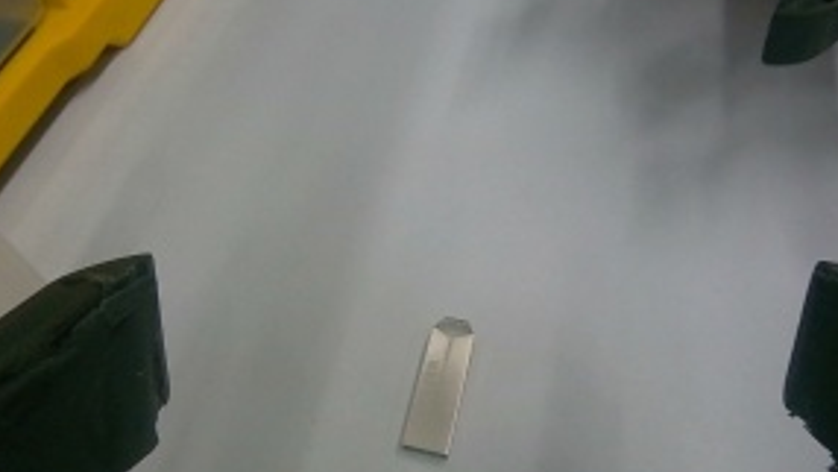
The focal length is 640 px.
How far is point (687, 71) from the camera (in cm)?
23.4
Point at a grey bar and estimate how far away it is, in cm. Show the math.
Position in the image: (449, 353)
Endpoints: (424, 449), (454, 320)
Apparent size = √((454 − 424)² + (449 − 320)²) = 132 px
True size ≈ 3.7 cm
Depth = focal length × true size / apparent size = 640 × 3.7 / 132 = 17.9 cm
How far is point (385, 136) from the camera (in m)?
0.226
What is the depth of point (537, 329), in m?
0.180
